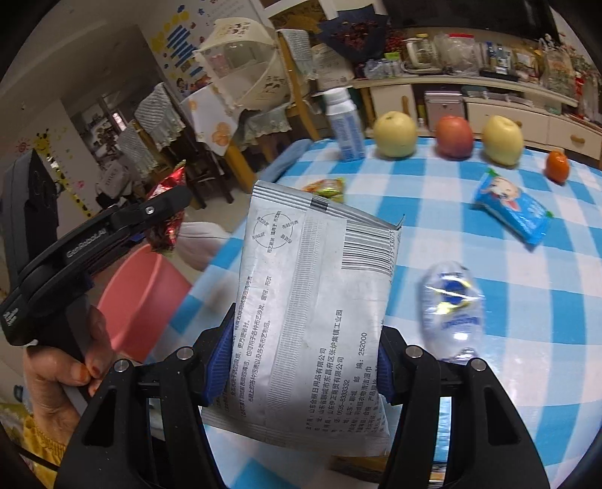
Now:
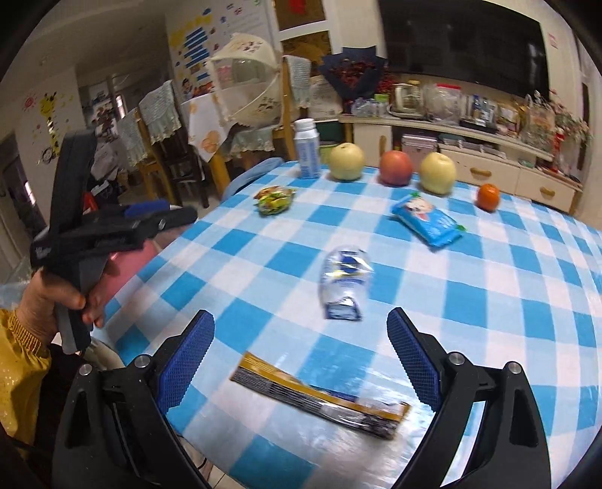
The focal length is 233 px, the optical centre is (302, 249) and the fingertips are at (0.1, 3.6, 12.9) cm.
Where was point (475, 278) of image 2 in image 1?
[574, 282]
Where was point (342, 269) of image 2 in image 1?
[446, 300]
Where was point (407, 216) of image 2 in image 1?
[495, 205]
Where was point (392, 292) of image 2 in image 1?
[503, 320]
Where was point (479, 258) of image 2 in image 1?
[571, 251]
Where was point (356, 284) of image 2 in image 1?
[472, 326]
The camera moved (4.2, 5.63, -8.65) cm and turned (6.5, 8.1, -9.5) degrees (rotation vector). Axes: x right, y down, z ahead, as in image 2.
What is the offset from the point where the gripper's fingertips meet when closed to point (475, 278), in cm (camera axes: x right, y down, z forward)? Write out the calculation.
In image 1: (574, 282)
Lens distortion: too large to triangulate
Estimated depth ≈ 22.5 cm
Right of the camera ≈ 21.0 cm
Down from the camera ≈ 3.7 cm
Offset = (right, down, depth) - fingertips = (21.0, 3.7, 22.5) - (0.1, 3.6, 12.9) = (20.9, 0.1, 9.6) cm
Would the fingertips close on that exact spot? no
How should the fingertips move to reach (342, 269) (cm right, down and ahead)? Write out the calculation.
In image 1: (446, 300)
Lens distortion: too large to triangulate
Estimated depth ≈ 25.5 cm
Right of the camera = (x - centre x) · depth / focal length = (342 - 302) · 25.5 / 233 = 4.4 cm
Down from the camera = (y - centre y) · depth / focal length = (269 - 249) · 25.5 / 233 = 2.2 cm
Offset = (right, down, depth) - fingertips = (4.4, 2.2, 25.5) - (0.1, 3.6, 12.9) = (4.3, -1.4, 12.6) cm
Would the fingertips close on that exact spot? no
